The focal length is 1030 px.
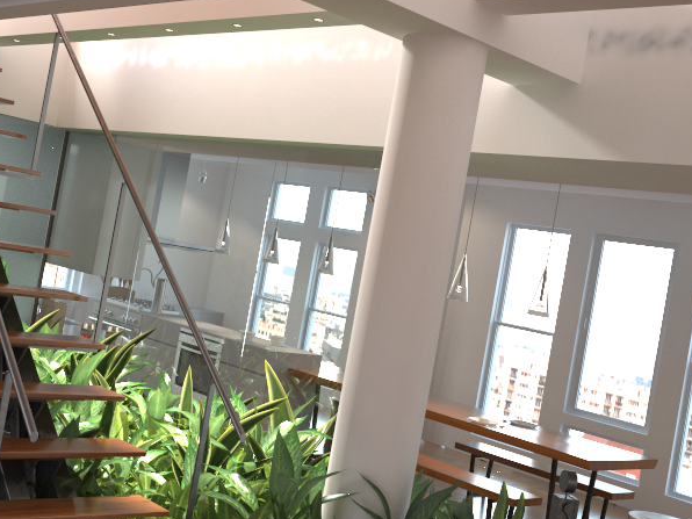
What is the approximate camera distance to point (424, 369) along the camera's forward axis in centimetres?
383

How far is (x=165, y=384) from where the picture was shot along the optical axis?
19.2 feet

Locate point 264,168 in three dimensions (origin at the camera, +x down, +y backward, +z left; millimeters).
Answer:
(-517, -5854, 468)

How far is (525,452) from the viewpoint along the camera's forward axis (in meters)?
9.84

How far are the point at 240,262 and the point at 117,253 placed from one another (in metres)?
1.29

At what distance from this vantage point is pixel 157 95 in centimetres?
644

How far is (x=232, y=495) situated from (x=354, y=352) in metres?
1.04

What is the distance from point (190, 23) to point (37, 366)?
1876 millimetres

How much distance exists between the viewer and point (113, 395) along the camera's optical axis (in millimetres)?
3978

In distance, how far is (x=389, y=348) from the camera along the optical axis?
378 centimetres

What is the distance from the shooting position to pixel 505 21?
3888 millimetres

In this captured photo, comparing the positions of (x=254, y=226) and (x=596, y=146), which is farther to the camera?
(x=254, y=226)

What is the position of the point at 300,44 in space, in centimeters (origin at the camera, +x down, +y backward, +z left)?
(-116, -554, 25)

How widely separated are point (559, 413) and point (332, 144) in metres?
5.18

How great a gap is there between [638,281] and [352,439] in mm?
6103

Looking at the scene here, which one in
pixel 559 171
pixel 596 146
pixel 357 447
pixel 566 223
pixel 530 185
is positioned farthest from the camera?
pixel 566 223

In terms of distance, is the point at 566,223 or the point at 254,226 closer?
the point at 254,226

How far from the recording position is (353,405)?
3.82 meters

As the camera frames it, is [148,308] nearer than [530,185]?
Yes

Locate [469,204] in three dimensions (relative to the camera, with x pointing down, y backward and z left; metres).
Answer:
(-0.56, -10.64, -1.27)

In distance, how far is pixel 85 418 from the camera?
188 inches

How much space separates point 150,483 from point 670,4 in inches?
111

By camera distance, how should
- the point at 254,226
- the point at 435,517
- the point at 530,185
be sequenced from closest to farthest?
the point at 435,517 → the point at 254,226 → the point at 530,185
